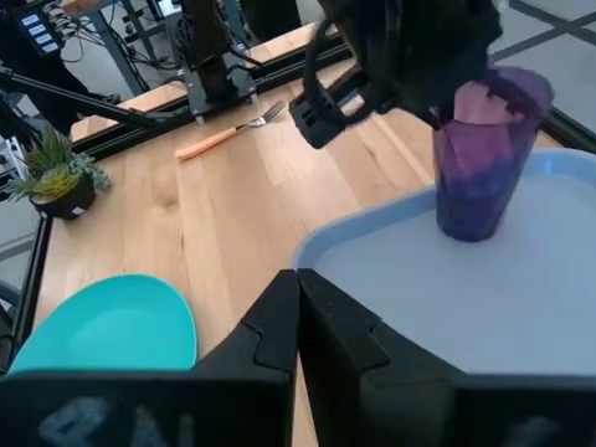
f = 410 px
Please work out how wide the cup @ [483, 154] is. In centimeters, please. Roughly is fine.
8 centimeters.
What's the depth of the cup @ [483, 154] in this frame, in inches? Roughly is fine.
13 inches.
